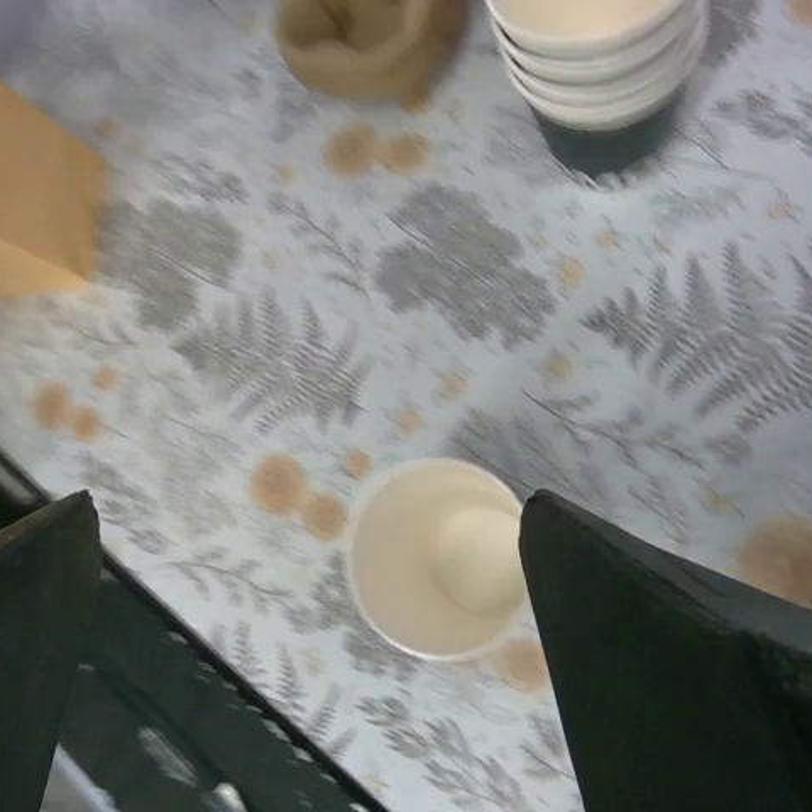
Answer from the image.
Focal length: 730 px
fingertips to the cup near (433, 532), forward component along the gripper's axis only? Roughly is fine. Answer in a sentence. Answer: To be level with the cup near (433, 532), the gripper must still advance 143 mm.
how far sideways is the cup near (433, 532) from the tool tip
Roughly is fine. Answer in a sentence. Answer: The left/right gap between the gripper fingers and the cup near (433, 532) measures 72 mm right.
